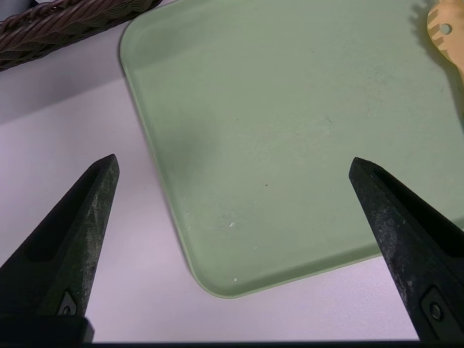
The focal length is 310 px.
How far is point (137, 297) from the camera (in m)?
0.301
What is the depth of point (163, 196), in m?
0.296
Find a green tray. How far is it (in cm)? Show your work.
Location: (284, 87)
Endpoints: (155, 164), (455, 76)
Span in the image = sqrt((455 - 155)^2 + (164 - 76)^2) = 313 px
Physical span: about 27.6 cm
Distance = focal length * physical span / span in the image = 310 * 27.6 / 313 = 27.3 cm
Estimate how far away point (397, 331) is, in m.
0.278
